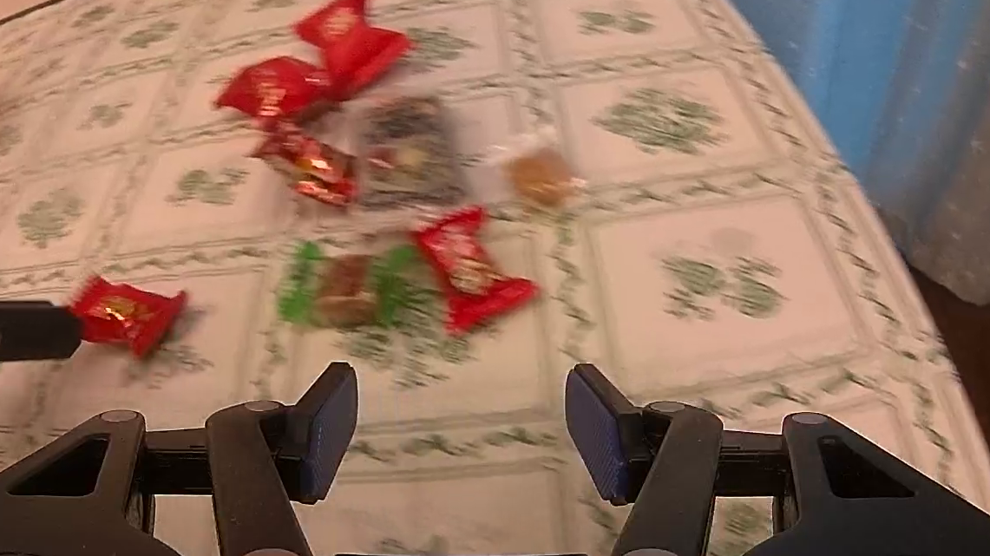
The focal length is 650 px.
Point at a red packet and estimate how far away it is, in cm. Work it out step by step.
Pixel: (473, 267)
Endpoints: (447, 214), (496, 317)
Apparent size = √((496 - 447)² + (317 - 214)²) = 114 px
Actual size ≈ 3.9 cm
Distance = focal length · actual size / apparent size = 650 · 3.9 / 114 = 22.2 cm
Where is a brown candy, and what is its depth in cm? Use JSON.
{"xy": [540, 174], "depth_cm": 23.6}
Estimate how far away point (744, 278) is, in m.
0.199
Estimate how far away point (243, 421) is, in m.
0.089
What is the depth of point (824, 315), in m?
0.183
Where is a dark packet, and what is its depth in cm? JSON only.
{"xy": [412, 153], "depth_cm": 24.2}
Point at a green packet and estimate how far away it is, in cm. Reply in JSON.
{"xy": [351, 287], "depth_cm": 20.7}
